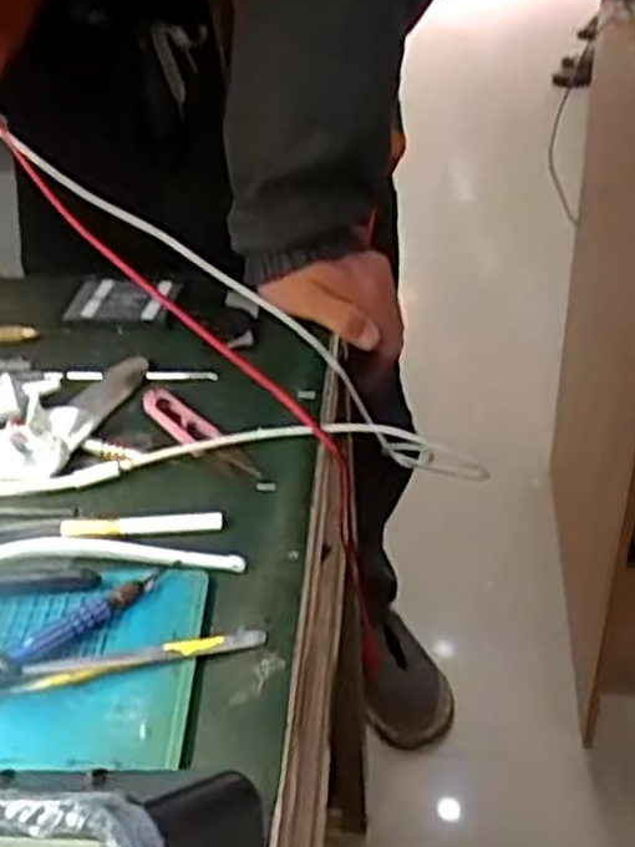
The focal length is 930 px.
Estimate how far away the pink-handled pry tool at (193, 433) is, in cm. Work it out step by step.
Edges: (144, 392), (261, 479)
Actual span across the line of sight ≈ 8.8 cm
Apparent span = √((261 − 144)² + (479 − 392)²) = 146 px
Depth = focal length × actual span ÷ apparent span = 930 × 8.8 ÷ 146 = 56.1 cm
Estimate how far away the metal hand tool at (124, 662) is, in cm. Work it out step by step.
Edges: (13, 683), (266, 640)
Actual span across the line of sight ≈ 11.7 cm
Apparent span = √((266 − 13)² + (683 − 640)²) = 257 px
Depth = focal length × actual span ÷ apparent span = 930 × 11.7 ÷ 257 = 42.3 cm
